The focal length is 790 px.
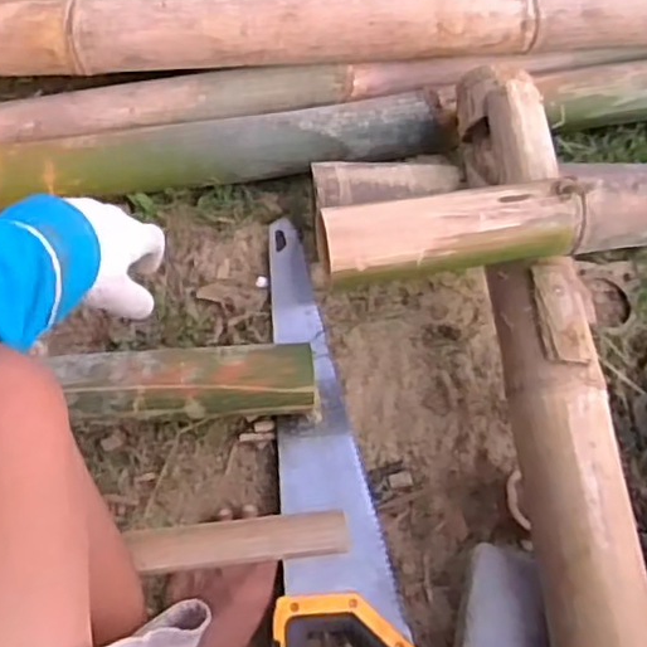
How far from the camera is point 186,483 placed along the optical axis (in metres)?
0.863

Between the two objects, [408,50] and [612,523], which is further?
[408,50]

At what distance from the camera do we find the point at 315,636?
0.785 m

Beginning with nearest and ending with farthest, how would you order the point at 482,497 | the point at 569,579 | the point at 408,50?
1. the point at 569,579
2. the point at 482,497
3. the point at 408,50

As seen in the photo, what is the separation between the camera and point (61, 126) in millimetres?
959

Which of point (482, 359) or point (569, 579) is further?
point (482, 359)

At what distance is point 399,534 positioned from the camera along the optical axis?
2.755ft

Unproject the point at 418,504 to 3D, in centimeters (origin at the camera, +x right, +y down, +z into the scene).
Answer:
(9.8, 18.1, 84.8)

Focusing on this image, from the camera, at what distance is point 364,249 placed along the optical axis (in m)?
0.707

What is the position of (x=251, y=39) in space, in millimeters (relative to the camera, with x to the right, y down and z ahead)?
(-89, -349, 929)

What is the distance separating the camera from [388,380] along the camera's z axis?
0.897 meters

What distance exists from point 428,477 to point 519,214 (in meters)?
0.304

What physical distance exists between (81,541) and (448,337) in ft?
1.793

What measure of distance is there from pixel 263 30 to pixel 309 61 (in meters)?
0.072

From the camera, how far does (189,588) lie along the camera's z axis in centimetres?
79.3

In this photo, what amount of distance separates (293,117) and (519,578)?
1.865 ft

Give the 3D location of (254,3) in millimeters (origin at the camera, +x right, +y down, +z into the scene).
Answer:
(-83, -391, 917)

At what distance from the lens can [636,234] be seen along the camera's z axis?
2.437ft

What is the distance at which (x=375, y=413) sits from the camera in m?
0.887

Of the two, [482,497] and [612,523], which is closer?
[612,523]

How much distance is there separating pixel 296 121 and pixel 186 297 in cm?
25.5

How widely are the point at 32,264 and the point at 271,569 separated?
41.6 cm

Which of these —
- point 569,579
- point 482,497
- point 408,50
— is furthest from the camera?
point 408,50
